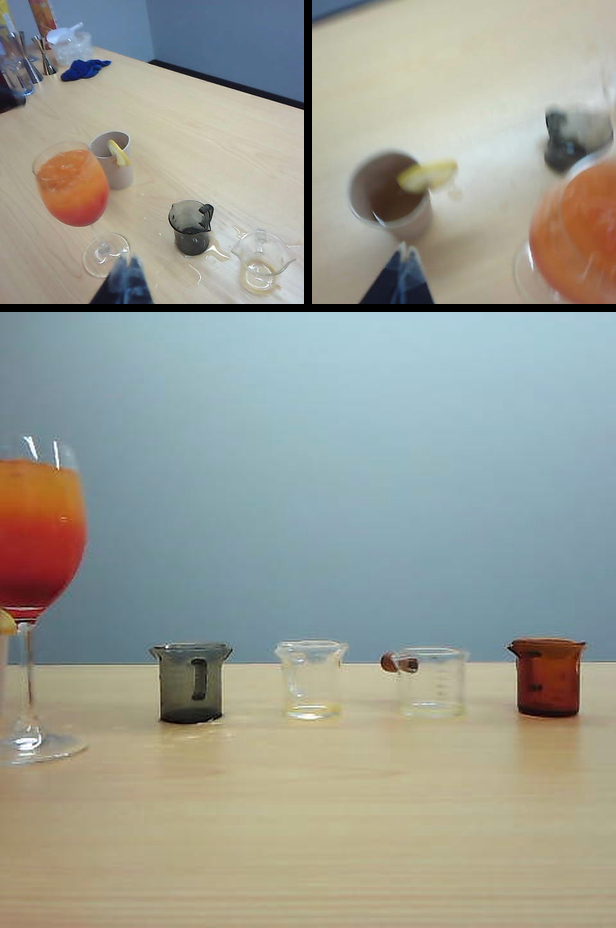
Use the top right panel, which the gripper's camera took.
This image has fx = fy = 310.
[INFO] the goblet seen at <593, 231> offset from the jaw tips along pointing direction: 4.3 centimetres.
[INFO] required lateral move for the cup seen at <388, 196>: Left.
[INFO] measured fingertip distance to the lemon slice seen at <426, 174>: 16.8 centimetres.
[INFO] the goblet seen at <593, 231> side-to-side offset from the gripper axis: 8.3 centimetres right.
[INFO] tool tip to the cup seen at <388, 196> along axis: 20.8 centimetres.
